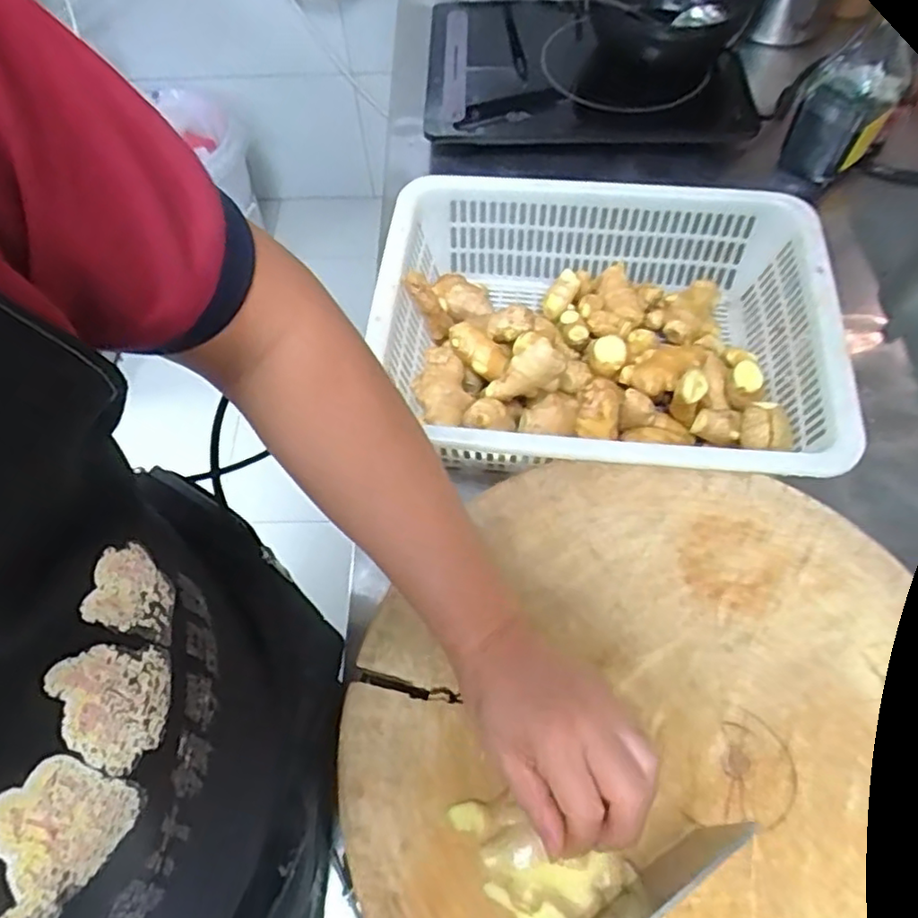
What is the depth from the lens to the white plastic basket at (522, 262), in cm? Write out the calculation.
Opposite edges: (365, 329), (846, 341)
True span parallel to the image plane: about 43.3 cm
Apparent span = sqrt((846 - 365)^2 + (341 - 329)^2) = 481 px
Focal length: about 660 px
Depth = focal length * true span / apparent span = 660 * 43.3 / 481 = 59.4 cm
